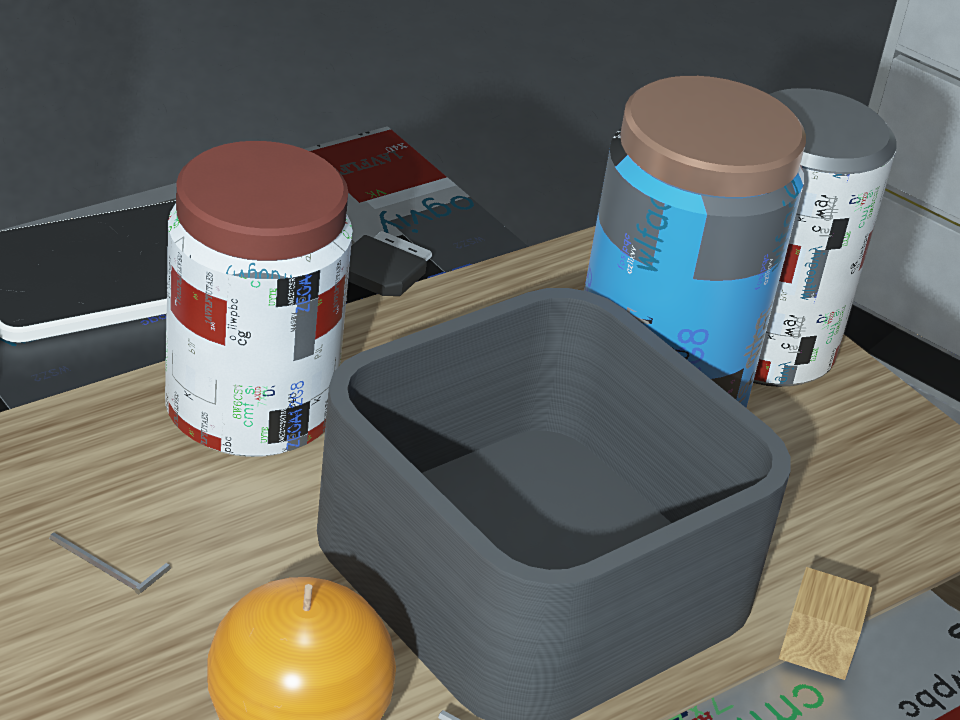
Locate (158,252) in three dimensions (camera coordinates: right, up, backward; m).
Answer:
(-0.149, 0.050, -0.892)

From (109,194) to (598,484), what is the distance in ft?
5.306

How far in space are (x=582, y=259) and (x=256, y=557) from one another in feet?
0.871

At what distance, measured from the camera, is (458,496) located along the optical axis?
785 millimetres

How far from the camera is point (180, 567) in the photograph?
0.739m

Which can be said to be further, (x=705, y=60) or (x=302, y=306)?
(x=705, y=60)

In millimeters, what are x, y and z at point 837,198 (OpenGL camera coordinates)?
(150, 68, -808)

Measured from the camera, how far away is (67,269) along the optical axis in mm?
874

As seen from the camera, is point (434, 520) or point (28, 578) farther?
point (28, 578)

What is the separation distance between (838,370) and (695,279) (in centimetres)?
15.3

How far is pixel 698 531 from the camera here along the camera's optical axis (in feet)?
2.235

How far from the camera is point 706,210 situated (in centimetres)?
74.6

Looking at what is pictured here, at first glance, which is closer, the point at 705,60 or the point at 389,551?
the point at 389,551

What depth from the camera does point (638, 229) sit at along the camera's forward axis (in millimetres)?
762

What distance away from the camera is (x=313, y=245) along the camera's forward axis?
73.6 centimetres

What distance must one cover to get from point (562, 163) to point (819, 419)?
65.41 inches

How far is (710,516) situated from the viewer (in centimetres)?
68.6
